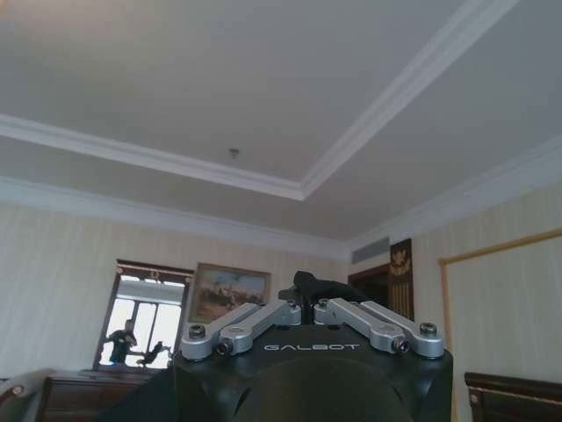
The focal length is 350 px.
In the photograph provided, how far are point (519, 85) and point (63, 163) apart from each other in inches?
125.60

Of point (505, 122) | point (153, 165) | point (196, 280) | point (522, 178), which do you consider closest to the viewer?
point (505, 122)

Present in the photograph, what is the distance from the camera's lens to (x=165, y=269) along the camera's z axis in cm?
343.7

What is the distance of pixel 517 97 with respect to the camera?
5.652ft

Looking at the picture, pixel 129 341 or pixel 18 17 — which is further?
pixel 129 341

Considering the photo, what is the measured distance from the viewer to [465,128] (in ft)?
6.507

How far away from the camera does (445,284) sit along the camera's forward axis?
8.648 feet

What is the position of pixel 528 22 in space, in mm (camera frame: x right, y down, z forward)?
(963, -757, 1346)

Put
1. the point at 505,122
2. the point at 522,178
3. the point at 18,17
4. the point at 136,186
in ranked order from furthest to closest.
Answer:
the point at 136,186 > the point at 522,178 > the point at 505,122 > the point at 18,17

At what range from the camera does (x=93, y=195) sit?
3.442 meters

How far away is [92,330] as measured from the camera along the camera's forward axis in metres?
3.149

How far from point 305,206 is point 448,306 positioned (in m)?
1.457

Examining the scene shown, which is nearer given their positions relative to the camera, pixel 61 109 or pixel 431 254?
pixel 61 109

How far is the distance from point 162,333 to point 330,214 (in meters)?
1.986

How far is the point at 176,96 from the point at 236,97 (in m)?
0.374

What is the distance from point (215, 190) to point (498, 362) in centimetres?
242.9

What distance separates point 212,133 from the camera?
2.469m

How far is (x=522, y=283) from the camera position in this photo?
6.775 ft

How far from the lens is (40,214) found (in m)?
3.301

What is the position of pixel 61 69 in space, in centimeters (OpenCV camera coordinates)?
(-127.5, -84.2, 198.1)

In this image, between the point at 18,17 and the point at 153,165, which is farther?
the point at 153,165

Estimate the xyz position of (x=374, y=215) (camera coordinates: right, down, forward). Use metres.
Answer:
(0.892, 0.000, 3.347)

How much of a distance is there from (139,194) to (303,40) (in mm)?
2331
